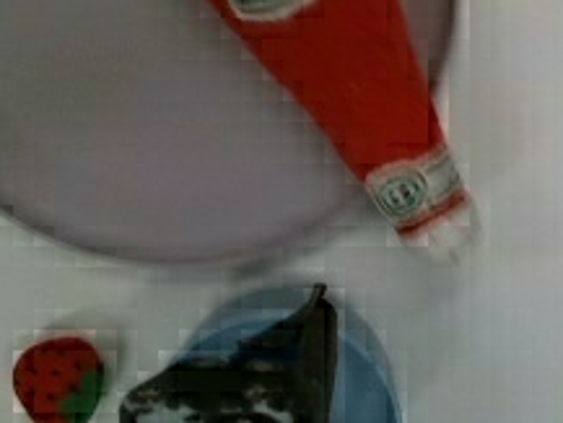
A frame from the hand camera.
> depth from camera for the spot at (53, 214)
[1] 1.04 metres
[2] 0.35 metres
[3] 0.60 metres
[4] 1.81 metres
[2] 0.35 metres
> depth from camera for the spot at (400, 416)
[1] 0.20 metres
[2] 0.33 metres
[2] 0.33 metres
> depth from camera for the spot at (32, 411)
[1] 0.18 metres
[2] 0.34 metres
[2] 0.34 metres
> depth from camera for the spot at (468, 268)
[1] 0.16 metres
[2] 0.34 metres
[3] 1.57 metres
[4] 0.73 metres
[2] 0.34 metres
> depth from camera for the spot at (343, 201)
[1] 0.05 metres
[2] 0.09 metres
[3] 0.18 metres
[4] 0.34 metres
[4] 0.34 metres
